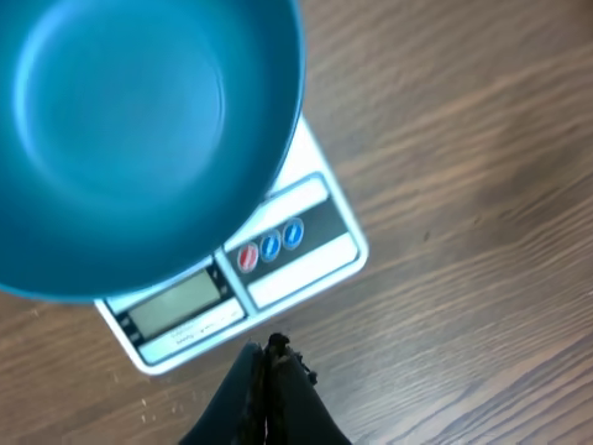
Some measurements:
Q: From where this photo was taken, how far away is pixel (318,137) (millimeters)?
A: Approximately 241 millimetres.
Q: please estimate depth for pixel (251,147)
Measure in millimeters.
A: It's about 178 millimetres away.
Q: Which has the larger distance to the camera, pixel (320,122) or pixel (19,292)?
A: Pixel (320,122) is further away.
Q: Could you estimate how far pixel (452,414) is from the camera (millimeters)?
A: It's 256 millimetres away.
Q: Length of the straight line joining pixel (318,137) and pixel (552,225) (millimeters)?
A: Estimated: 152 millimetres.
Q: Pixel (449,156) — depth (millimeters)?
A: About 245 millimetres.
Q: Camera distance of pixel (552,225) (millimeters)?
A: 251 millimetres.
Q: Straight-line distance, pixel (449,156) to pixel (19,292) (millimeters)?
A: They're about 228 millimetres apart.
